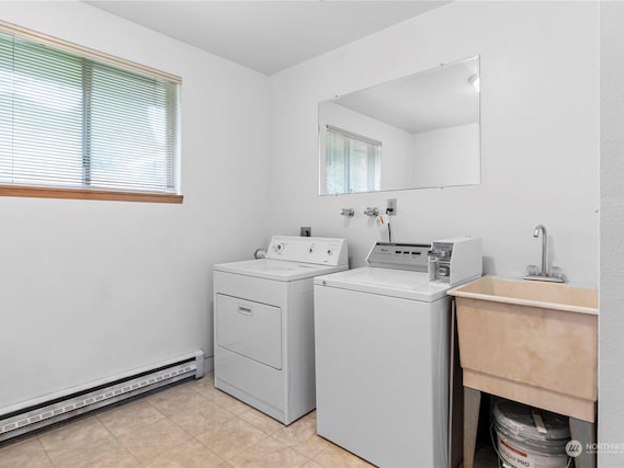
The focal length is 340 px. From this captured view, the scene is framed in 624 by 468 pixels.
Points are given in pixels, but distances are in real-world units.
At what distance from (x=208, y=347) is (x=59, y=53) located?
87.5 inches

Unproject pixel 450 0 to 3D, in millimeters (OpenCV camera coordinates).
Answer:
(810, -1378, 2053)

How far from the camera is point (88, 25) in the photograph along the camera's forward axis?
2033 millimetres

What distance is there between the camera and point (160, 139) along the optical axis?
2.46m

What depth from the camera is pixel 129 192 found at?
87.7 inches

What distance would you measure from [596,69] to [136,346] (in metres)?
3.02

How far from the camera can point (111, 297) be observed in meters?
2.15

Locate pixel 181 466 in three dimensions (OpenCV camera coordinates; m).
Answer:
(-0.63, 1.12, 1.61)

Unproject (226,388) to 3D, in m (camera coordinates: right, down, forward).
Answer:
(-0.60, 1.08, 2.35)

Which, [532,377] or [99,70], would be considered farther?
[99,70]

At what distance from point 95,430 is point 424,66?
293 centimetres

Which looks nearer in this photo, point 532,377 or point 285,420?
point 532,377

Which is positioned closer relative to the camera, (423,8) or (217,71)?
(423,8)

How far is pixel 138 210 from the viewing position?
89.6 inches

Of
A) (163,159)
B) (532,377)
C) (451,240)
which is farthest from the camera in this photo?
(163,159)

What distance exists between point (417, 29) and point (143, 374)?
287 cm

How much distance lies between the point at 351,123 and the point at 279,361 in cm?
176

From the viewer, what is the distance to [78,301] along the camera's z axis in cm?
201

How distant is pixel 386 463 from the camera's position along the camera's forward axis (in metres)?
1.62

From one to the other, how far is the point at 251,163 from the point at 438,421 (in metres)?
2.35

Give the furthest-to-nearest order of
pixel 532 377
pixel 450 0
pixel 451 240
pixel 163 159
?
pixel 163 159
pixel 450 0
pixel 451 240
pixel 532 377

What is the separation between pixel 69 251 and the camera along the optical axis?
1.97m

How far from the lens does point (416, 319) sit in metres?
1.50
